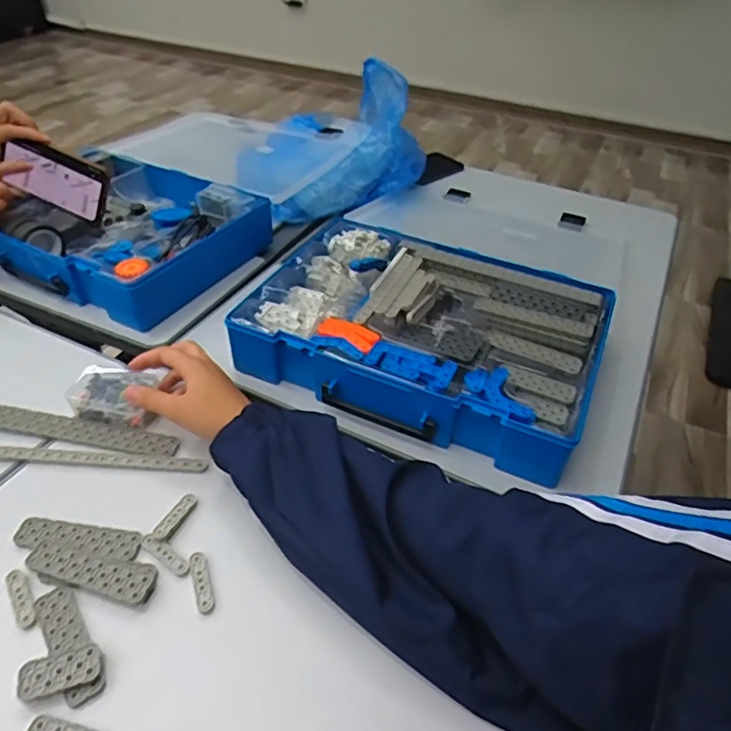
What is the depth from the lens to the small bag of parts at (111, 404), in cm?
55.5
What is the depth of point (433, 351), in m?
0.594
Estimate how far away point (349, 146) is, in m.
0.874
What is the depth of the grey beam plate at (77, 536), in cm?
45.5
